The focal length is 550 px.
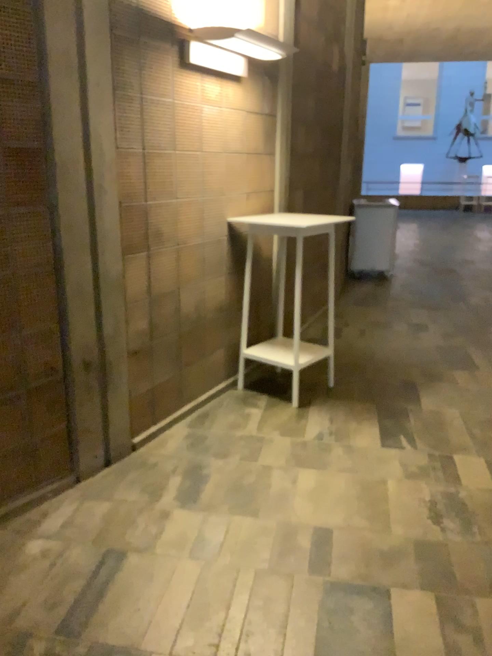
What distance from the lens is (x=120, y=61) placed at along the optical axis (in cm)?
252

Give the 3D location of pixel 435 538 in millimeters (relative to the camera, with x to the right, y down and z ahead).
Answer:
(798, 910, 2301)

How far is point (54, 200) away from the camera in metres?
2.31

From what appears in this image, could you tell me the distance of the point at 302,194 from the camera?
452 cm

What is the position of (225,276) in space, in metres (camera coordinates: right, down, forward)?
(-0.13, -0.29, 3.62)

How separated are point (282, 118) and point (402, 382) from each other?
6.98 feet

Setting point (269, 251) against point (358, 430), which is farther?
point (269, 251)

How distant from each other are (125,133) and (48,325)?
973 mm

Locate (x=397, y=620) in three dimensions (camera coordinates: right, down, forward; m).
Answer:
(0.52, 1.03, 1.89)

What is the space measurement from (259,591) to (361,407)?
1728 millimetres

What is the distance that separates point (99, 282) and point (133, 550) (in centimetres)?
120

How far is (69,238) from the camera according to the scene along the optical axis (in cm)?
241

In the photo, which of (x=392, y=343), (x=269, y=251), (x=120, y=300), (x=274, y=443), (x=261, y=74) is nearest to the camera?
(x=120, y=300)

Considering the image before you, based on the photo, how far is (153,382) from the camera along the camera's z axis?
10.1 ft

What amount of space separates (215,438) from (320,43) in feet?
11.1

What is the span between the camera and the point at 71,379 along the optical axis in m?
2.57

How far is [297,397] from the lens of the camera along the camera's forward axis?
358cm

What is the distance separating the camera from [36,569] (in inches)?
83.1

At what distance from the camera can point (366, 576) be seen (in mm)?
2086

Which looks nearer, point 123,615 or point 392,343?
point 123,615

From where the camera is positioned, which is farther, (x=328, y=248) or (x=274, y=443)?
(x=328, y=248)

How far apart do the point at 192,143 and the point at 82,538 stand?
2077mm

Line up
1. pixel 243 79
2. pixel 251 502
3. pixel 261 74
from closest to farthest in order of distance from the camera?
pixel 251 502, pixel 243 79, pixel 261 74
